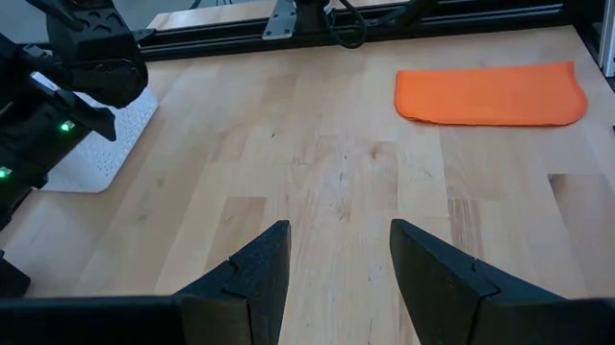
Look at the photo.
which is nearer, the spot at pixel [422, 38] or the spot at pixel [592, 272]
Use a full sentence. Depth-wise, of the spot at pixel [422, 38] and the spot at pixel [592, 272], the nearer is the spot at pixel [592, 272].
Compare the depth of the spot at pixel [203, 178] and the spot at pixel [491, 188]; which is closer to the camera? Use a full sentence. Checking the spot at pixel [203, 178] against the spot at pixel [491, 188], the one with less depth is the spot at pixel [491, 188].
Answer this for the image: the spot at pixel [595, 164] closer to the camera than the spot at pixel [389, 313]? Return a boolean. false
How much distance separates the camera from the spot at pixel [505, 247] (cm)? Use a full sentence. The spot at pixel [505, 247] is at a depth of 26.5 centimetres.
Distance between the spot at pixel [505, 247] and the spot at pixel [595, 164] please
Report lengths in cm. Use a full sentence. The 3D distance between the spot at pixel [505, 247] and the spot at pixel [595, 164] comes to 13.0 centimetres.
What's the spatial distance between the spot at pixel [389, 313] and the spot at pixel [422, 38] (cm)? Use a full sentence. The segment joining the spot at pixel [389, 313] and the spot at pixel [422, 38] has a length of 39.2 centimetres.
